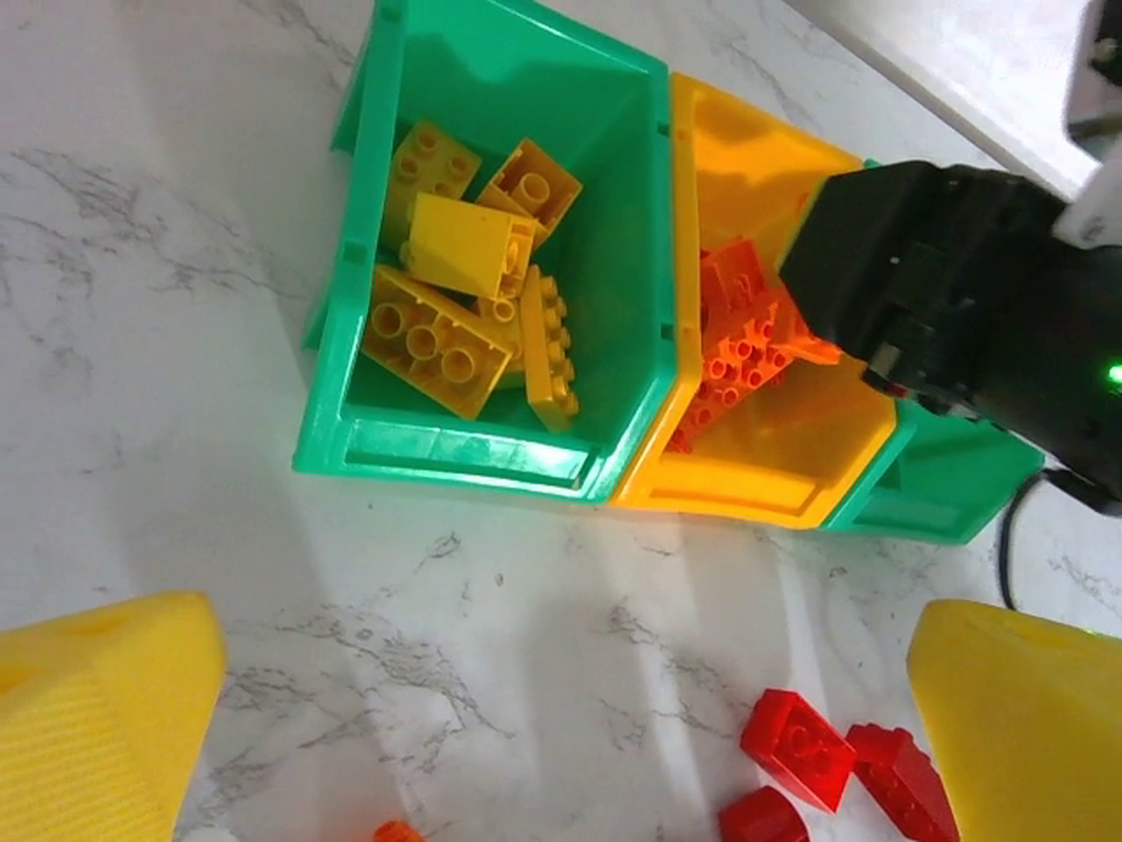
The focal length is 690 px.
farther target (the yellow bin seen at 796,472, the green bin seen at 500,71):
yellow bin
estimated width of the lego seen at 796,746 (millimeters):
34
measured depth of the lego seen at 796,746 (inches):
12.1
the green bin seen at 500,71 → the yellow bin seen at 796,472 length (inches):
8.9
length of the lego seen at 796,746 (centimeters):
5.3
